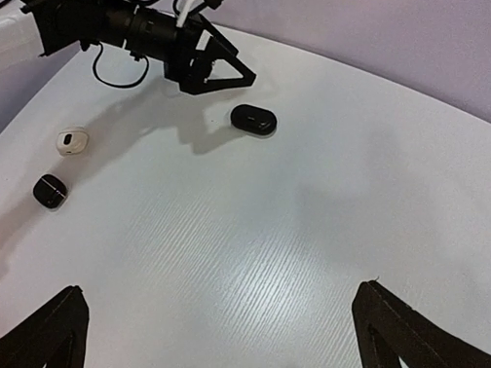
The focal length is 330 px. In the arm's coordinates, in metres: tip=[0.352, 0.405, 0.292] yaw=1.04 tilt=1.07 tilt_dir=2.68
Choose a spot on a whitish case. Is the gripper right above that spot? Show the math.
Whitish case: pixel (72, 140)
Where the gripper would land: (255, 335)
Error right in the image ≈ -0.256 m
Error up in the image ≈ 0.268 m
Image right, in the arm's axes = (cos(yaw), sin(yaw)) = (cos(1.04), sin(1.04)) = (0.506, 0.862)
Image up, in the arm's axes = (-sin(yaw), cos(yaw)) = (-0.862, 0.506)
Move = error right × image right + error up × image up = -0.256 × (0.506, 0.862) + 0.268 × (-0.862, 0.506) = (-0.361, -0.085) m
Goal = tip + move = (0.352, 0.405) + (-0.361, -0.085) = (-0.009, 0.320) m
Length of the move = √((-0.361)² + (-0.085)²) = 0.371 m
Lined up (within 0.02 m)? 0.371 ≥ 0.02, so no
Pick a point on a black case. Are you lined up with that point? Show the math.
Black case: pixel (50, 190)
Where the gripper would land: (255, 335)
Error right in the image ≈ -0.275 m
Error up in the image ≈ 0.184 m
Image right, in the arm's axes = (cos(yaw), sin(yaw)) = (cos(1.04), sin(1.04)) = (0.506, 0.862)
Image up, in the arm's axes = (-sin(yaw), cos(yaw)) = (-0.862, 0.506)
Move = error right × image right + error up × image up = -0.275 × (0.506, 0.862) + 0.184 × (-0.862, 0.506) = (-0.298, -0.144) m
Goal = tip + move = (0.352, 0.405) + (-0.298, -0.144) = (0.054, 0.261) m
Length of the move = √((-0.298)² + (-0.144)²) = 0.331 m
Lined up (within 0.02 m)? 0.331 ≥ 0.02, so no
